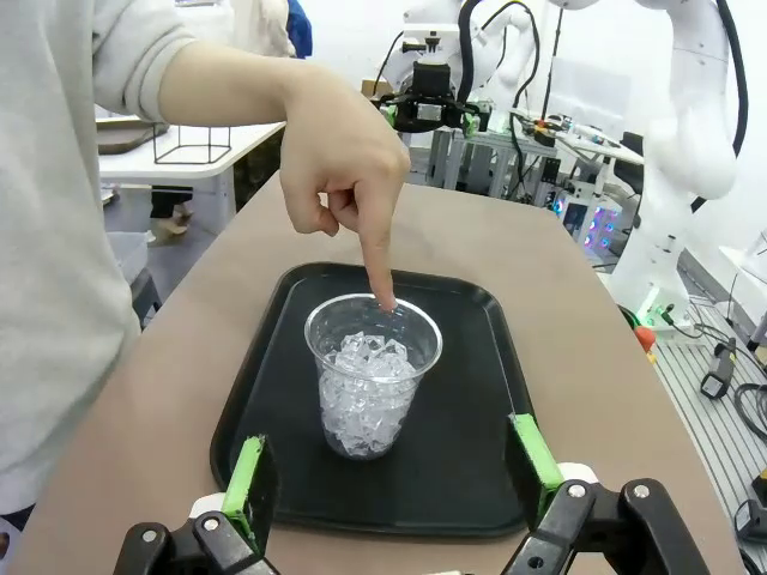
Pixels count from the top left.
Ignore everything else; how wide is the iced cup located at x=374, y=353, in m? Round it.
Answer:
0.08 m
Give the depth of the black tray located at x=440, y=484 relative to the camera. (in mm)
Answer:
321 mm
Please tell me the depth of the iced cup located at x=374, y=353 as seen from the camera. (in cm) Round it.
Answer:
32 cm
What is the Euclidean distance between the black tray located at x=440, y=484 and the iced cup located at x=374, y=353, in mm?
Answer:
116 mm
